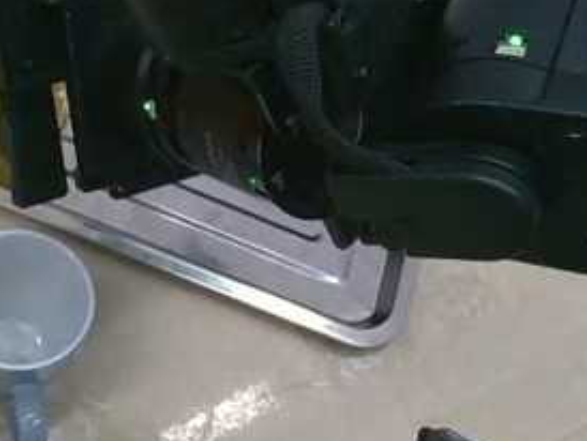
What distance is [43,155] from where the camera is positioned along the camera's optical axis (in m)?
0.341

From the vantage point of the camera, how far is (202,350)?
1.562ft

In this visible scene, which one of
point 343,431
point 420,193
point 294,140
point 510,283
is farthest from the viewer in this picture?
point 510,283

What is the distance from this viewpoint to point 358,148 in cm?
22.5

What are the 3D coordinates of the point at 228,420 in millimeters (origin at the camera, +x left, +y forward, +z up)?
(37, 461, -113)

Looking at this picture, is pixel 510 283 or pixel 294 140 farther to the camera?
pixel 510 283

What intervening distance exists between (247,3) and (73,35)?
0.338ft

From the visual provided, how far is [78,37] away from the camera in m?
0.303

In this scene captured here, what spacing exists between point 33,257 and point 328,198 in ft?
0.640

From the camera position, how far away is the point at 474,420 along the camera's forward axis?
51.6 cm

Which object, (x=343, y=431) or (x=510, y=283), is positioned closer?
(x=343, y=431)

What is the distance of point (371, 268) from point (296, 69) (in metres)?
0.332

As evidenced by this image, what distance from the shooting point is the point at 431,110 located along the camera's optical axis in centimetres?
21.5

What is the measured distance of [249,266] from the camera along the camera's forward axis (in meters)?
0.511

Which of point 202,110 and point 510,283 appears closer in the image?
point 202,110

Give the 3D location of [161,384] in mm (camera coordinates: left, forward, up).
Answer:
(74, 458, -92)

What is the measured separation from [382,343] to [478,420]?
0.078 metres

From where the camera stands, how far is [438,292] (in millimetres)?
553

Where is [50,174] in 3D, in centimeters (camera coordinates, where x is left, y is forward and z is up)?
(10.2, 34.5, 1.9)

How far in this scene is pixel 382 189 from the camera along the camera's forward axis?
0.734 ft

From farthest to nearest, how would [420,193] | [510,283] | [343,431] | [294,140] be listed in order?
[510,283]
[343,431]
[294,140]
[420,193]

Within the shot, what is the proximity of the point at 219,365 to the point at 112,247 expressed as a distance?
92 mm

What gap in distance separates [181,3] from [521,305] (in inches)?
16.10
